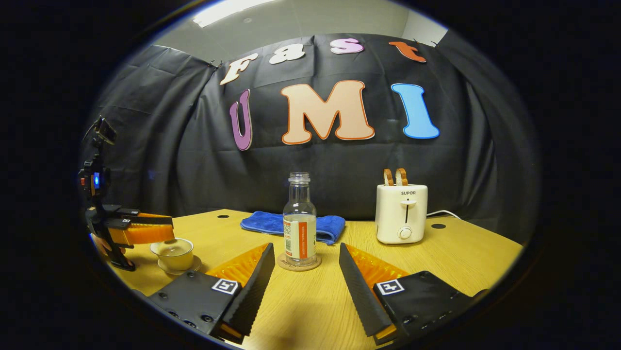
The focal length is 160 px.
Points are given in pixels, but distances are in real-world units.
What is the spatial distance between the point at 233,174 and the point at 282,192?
322mm

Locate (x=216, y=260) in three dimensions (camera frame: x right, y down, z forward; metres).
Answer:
(-0.213, 0.206, 0.254)

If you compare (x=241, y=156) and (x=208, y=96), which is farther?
(x=208, y=96)

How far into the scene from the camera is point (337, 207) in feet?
1.950

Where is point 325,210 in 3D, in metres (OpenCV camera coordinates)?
(0.055, 0.143, 0.612)

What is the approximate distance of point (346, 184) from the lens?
57.3cm

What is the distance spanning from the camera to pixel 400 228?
1.005 feet

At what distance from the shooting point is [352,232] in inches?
18.16

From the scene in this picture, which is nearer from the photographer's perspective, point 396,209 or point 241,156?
point 396,209

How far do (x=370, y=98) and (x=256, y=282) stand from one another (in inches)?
26.81

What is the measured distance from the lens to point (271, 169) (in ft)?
2.220

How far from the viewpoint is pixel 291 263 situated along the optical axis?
270 millimetres

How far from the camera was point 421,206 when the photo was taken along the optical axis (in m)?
0.289

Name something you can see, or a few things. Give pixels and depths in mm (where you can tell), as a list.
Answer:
- coaster (299, 265): 267 mm
- saucer (191, 266)

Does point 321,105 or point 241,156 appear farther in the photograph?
point 241,156

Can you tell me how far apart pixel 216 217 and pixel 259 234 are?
0.331 meters

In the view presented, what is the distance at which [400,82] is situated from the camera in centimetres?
46.5

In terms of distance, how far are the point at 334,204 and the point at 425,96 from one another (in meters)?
0.665
